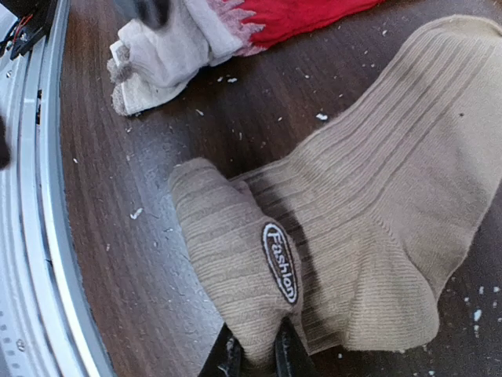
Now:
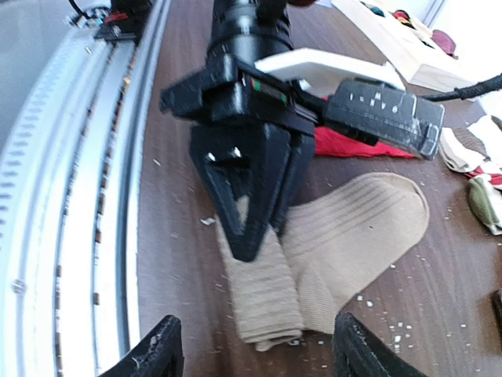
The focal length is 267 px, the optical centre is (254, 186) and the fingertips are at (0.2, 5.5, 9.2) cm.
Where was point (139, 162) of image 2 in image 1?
[60, 175]
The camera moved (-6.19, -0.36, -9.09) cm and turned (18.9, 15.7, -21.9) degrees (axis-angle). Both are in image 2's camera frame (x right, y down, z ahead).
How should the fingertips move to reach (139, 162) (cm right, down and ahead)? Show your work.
In image 1: (60, 175)
Lens distortion: too large to triangulate
Estimated depth: about 19.9 cm
Right of the camera: about -9.2 cm
Down from the camera: about -1.9 cm
From the fingertips = (right, down, depth) - fingertips = (-9.2, -1.9, 19.9) - (0.2, 5.5, 9.2) = (-9.4, -7.4, 10.7) cm
Would the fingertips close on that exact spot? no
